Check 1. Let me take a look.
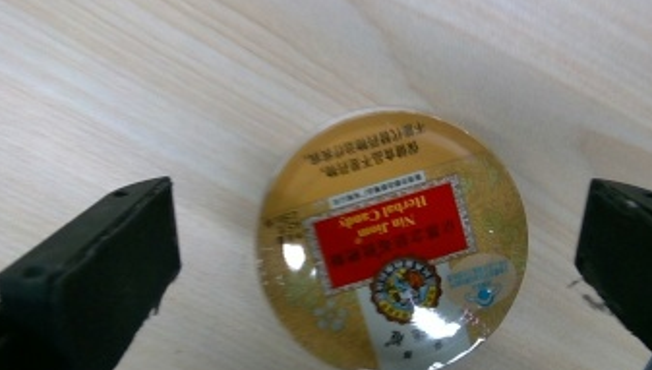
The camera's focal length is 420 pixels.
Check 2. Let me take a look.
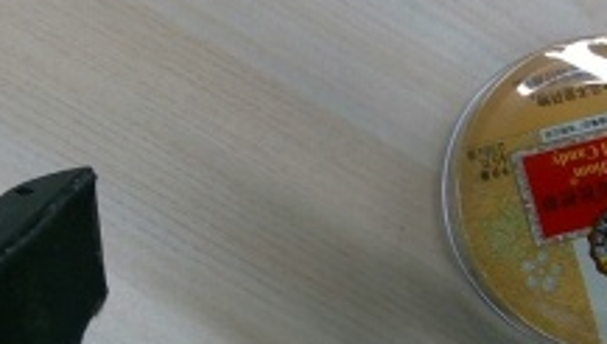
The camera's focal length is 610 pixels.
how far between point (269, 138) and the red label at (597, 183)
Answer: About 7.7 cm.
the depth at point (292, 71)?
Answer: 15.7 cm from the camera.
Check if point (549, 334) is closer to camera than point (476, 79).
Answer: yes
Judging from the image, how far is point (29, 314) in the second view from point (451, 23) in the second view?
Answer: They're about 12.4 cm apart.
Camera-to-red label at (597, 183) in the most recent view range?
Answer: Close to 13.0 cm.
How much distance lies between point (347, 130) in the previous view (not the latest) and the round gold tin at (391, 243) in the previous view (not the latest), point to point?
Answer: Estimated: 3.1 cm.
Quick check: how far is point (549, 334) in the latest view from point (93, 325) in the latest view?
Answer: About 10.6 cm apart.
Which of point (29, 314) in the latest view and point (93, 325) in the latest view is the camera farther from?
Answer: point (93, 325) in the latest view
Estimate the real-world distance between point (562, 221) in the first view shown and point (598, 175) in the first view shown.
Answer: About 1.8 cm apart.
